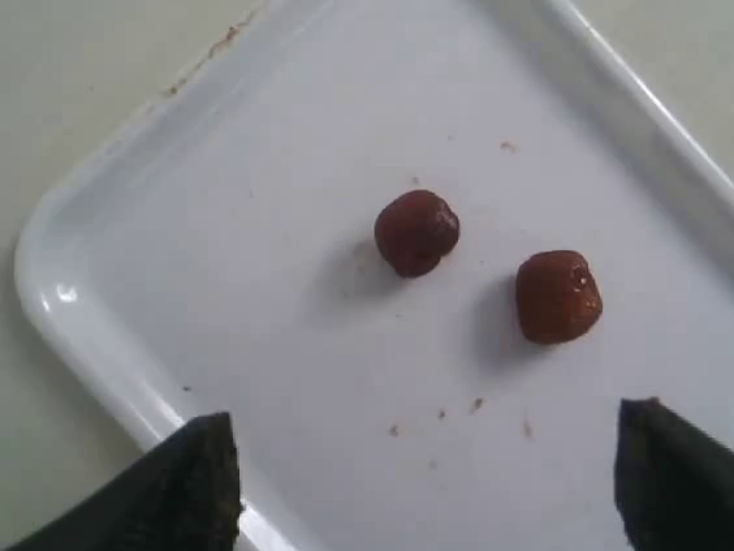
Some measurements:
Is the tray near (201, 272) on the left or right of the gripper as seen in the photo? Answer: Left.
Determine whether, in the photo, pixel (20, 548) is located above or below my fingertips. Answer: Below.
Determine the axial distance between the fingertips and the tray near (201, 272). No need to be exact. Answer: 4 inches.
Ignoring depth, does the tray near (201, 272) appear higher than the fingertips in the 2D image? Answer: Yes.
